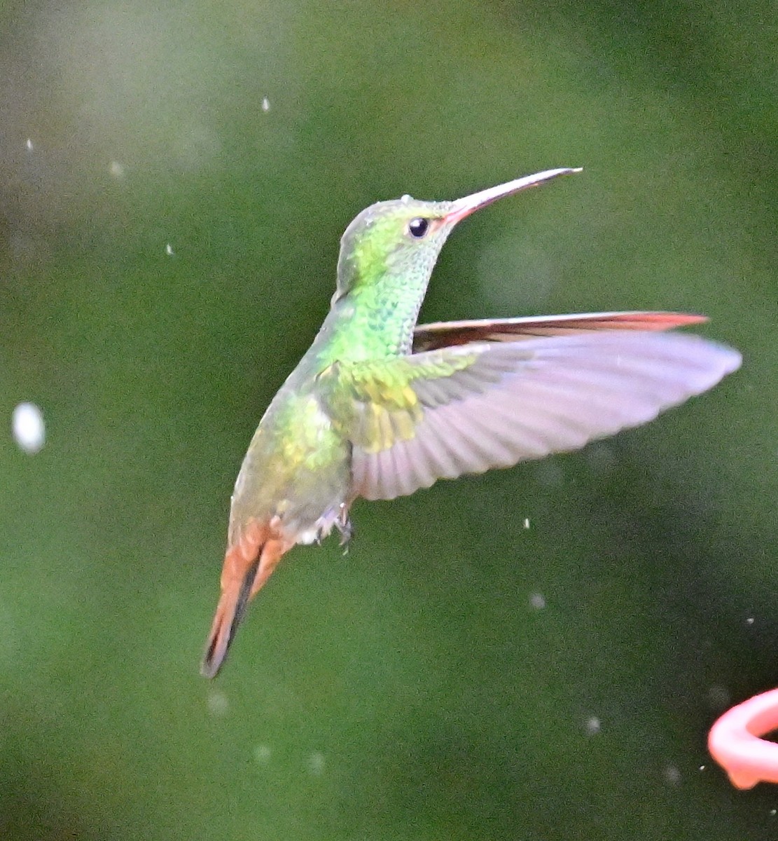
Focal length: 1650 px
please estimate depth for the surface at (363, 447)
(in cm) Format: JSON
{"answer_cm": 25}

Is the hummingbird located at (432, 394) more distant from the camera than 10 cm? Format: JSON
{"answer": true}

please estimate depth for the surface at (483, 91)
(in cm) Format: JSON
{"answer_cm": 32}

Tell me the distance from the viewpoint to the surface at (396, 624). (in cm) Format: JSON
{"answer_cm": 34}

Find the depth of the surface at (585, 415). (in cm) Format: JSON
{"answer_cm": 21}

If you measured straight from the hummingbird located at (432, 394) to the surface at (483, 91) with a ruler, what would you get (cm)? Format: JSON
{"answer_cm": 10}

